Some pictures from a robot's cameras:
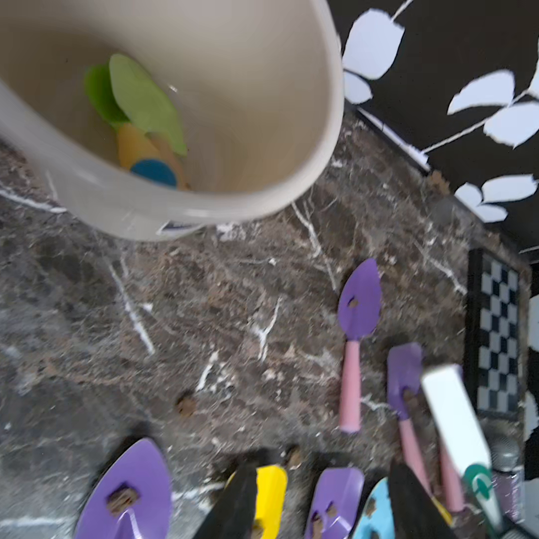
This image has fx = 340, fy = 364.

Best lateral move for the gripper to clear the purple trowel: left.
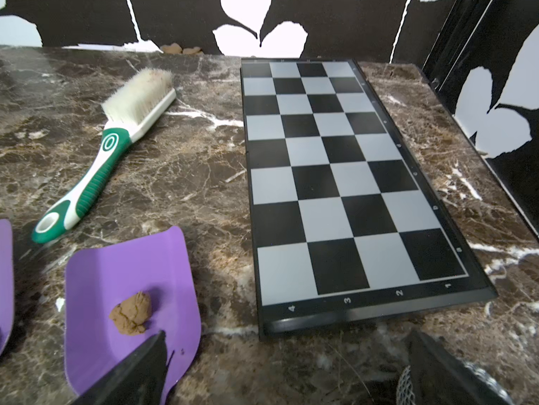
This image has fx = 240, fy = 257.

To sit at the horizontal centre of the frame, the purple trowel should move right.
